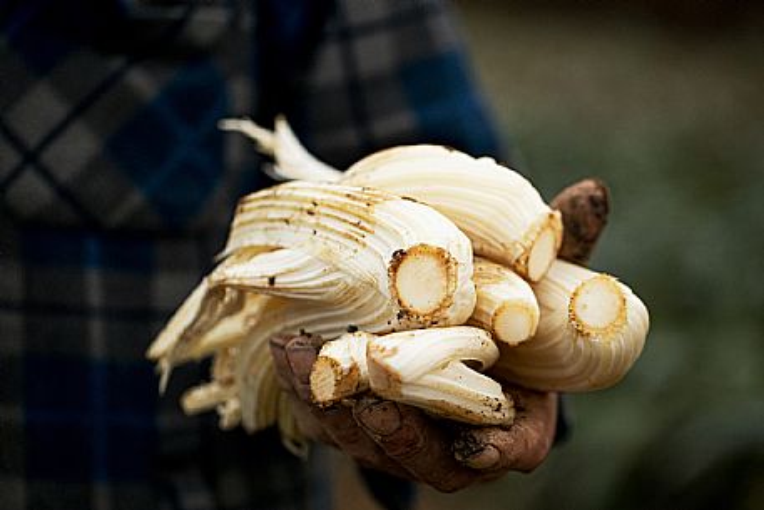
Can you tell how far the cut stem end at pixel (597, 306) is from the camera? Approx. 69.1 cm
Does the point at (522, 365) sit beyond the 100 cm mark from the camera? No
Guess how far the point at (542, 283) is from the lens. Approx. 71.2 cm
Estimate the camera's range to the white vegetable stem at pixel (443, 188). Approx. 70.9 cm
